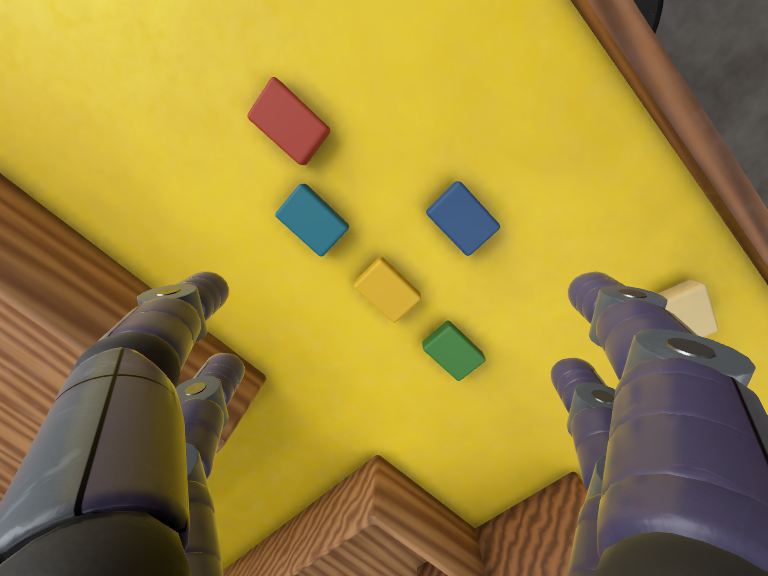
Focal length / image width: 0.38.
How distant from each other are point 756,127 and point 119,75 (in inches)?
94.66

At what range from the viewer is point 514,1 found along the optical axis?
534 mm

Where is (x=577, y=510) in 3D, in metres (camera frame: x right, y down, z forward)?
(0.501, 0.576, 0.807)

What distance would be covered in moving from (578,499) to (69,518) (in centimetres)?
109.5

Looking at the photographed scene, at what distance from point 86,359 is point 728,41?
2.268 meters

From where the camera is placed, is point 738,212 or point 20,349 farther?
point 20,349

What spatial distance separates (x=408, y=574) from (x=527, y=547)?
0.458m

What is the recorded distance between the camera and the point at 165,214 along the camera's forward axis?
26.97 inches

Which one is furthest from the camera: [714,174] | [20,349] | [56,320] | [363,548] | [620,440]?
[363,548]

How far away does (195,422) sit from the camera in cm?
11.6

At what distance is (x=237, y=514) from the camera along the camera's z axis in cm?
100.7

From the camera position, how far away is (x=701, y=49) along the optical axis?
1350 mm

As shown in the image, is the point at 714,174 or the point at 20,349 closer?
the point at 714,174

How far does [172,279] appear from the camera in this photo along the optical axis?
29.01 inches

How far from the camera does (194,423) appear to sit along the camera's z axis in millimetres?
114

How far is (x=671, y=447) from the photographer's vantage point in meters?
0.048

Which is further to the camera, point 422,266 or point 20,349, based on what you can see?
point 20,349

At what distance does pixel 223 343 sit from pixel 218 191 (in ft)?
1.217

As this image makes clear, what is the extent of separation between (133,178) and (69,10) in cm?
29.0

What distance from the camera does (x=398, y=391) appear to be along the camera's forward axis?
2.683ft

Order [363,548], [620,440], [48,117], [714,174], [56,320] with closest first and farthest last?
[620,440] → [56,320] → [714,174] → [48,117] → [363,548]

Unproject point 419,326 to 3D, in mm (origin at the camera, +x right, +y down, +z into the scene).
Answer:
(86, 93, 751)

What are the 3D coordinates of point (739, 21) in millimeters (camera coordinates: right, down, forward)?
(1497, -1122, 1312)
